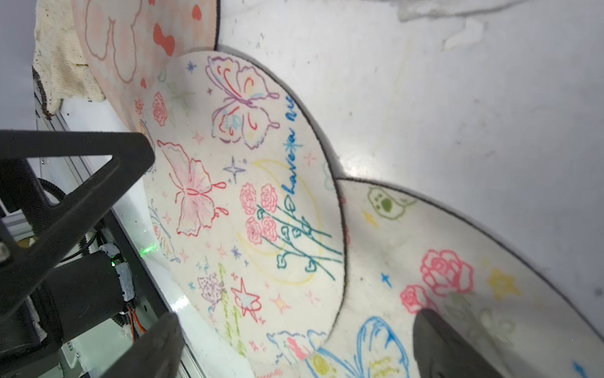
camera-to-surface at (291, 184) distance ... 13 cm.
camera-to-surface at (486, 116) distance ... 8 cm.
camera-to-surface at (293, 19) distance ... 11 cm.
camera-to-surface at (69, 273) distance ... 25 cm.
camera-to-surface at (171, 108) distance ... 18 cm.
